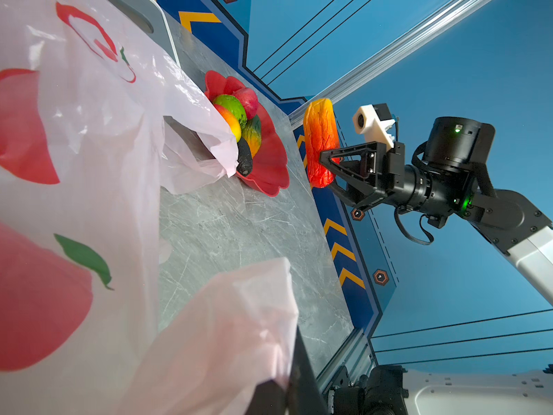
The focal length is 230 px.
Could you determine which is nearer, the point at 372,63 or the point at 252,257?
the point at 252,257

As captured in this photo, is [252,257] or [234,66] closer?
[252,257]

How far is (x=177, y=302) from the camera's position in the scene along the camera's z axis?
28.2cm

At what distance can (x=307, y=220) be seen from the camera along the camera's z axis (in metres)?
0.663

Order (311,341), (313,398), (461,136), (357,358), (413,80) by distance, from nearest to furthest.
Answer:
(313,398), (461,136), (311,341), (357,358), (413,80)

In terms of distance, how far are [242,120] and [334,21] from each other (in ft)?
1.358

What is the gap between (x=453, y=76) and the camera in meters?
0.648

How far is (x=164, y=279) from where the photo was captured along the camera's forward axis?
277mm

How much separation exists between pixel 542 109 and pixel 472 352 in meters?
0.589

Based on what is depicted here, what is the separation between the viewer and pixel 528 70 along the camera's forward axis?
0.560 m

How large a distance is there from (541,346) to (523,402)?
365 millimetres

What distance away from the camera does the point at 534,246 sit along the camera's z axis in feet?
0.856

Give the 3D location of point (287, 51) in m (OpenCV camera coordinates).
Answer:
(0.033, -0.414, 0.651)

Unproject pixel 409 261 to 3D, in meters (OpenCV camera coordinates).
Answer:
(0.395, 0.149, 0.677)

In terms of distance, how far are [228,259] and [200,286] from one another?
65 millimetres

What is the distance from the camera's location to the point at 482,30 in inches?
24.37

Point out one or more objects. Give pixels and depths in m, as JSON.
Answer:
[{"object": "red flower-shaped dish", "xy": [271, 162], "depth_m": 0.552}, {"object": "long orange-red fruit", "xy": [320, 143], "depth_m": 0.316}]

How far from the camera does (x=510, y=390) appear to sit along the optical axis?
0.303 meters
